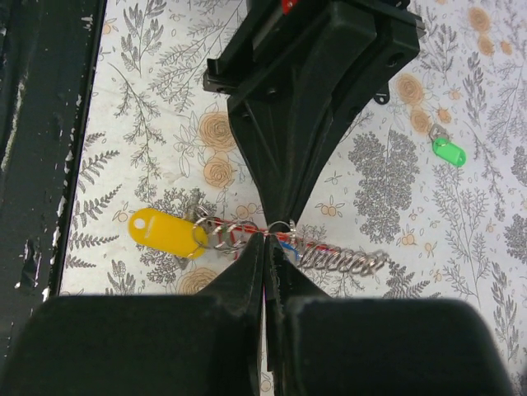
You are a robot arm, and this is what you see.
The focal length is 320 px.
<question>What's the yellow tag at (161, 231)'s width?
A. 44 mm
B. 21 mm</question>
<answer>B.</answer>
<question>Let me know the length of the yellow tag at (161, 231).
A. 69 mm
B. 41 mm
C. 14 mm
D. 24 mm</question>
<answer>B.</answer>
<question>Of the yellow tag at (161, 231) and the green key at (443, 148), which sits deeper in the scene?
A. the yellow tag
B. the green key</question>
<answer>B.</answer>
<question>Please give distance of the green key at (443, 148) from the yellow tag at (161, 231).
A. 335 mm
B. 210 mm
C. 132 mm</question>
<answer>A.</answer>
